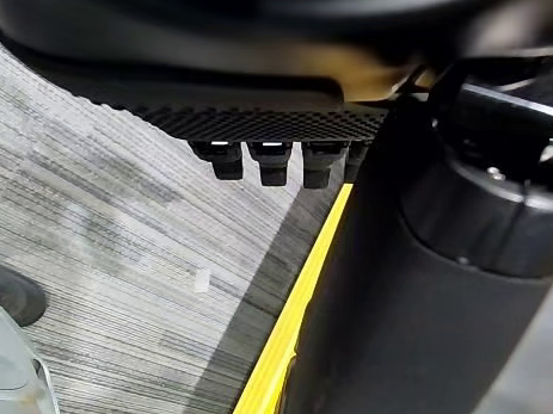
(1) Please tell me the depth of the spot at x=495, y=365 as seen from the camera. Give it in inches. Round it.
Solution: 3
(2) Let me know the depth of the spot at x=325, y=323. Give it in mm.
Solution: 86
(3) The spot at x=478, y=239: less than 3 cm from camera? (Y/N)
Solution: N
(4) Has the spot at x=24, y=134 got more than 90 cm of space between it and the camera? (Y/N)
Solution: N
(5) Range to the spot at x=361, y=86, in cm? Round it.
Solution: 6
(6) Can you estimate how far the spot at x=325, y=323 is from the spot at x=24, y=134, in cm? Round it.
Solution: 53
